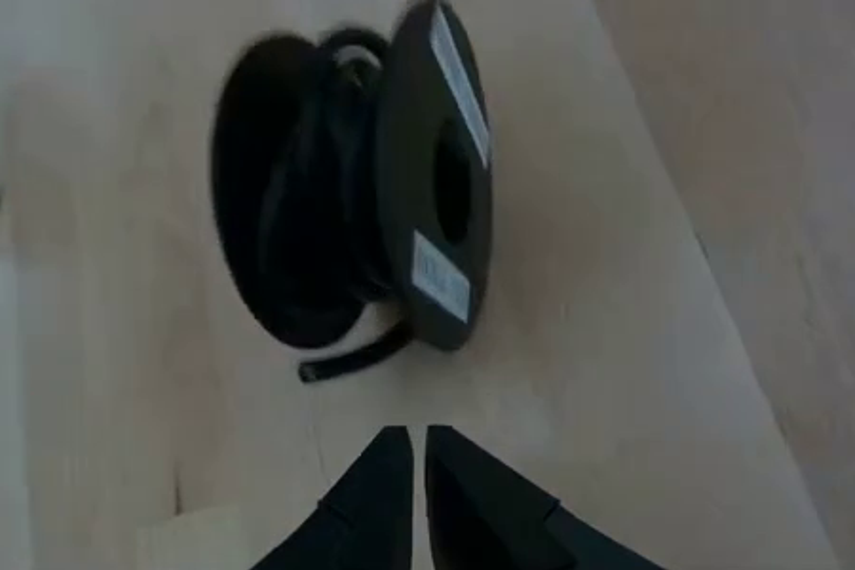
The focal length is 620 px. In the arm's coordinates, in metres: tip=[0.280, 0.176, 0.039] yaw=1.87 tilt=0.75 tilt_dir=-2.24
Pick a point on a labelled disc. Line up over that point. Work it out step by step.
Labelled disc: pixel (430, 133)
Going straight down, the gripper lands at: (486, 460)
Offset right in the image ≈ 0.006 m (measured in the arm's xy plane; from this camera angle, the point appears left of the landing spot)
Offset up in the image ≈ 0.055 m
Image right, in the arm's axes = (cos(yaw), sin(yaw)) = (cos(1.87), sin(1.87)) = (-0.295, 0.956)
Image up, in the arm's axes = (-sin(yaw), cos(yaw)) = (-0.956, -0.295)
Move = offset right × image right + offset up × image up = 0.006 × (-0.295, 0.956) + 0.055 × (-0.956, -0.295) = (-0.054, -0.010) m
Goal = tip + move = (0.280, 0.176) + (-0.054, -0.010) = (0.226, 0.166) m
Length of the move = √((-0.054)² + (-0.010)²) = 0.055 m
Lined up before moving (within 0.02 m)? 0.055 ≥ 0.02, so no
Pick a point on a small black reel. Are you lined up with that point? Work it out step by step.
Small black reel: pixel (350, 130)
Going straight down, the gripper lands at: (486, 460)
Offset right in the image ≈ -0.002 m
Offset up in the image ≈ 0.051 m
Image right, in the arm's axes = (cos(yaw), sin(yaw)) = (cos(1.87), sin(1.87)) = (-0.295, 0.956)
Image up, in the arm's axes = (-sin(yaw), cos(yaw)) = (-0.956, -0.295)
Move = offset right × image right + offset up × image up = -0.002 × (-0.295, 0.956) + 0.051 × (-0.956, -0.295) = (-0.048, -0.017) m
Goal = tip + move = (0.280, 0.176) + (-0.048, -0.017) = (0.232, 0.159) m
Length of the move = √((-0.048)² + (-0.017)²) = 0.051 m
Lined up (within 0.02 m)? 0.051 ≥ 0.02, so no
